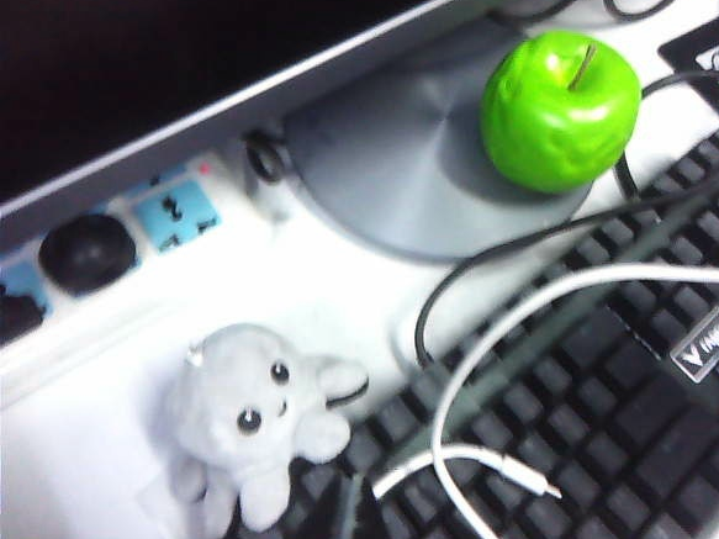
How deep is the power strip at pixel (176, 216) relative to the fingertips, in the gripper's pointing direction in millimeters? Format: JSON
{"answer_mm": 192}

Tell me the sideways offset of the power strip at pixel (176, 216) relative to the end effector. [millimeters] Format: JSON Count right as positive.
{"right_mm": -107}

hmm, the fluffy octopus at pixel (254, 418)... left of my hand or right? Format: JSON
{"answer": "left"}

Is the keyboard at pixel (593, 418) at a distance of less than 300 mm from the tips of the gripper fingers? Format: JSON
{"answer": true}

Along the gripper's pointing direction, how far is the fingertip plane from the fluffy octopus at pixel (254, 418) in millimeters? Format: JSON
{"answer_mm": 89}

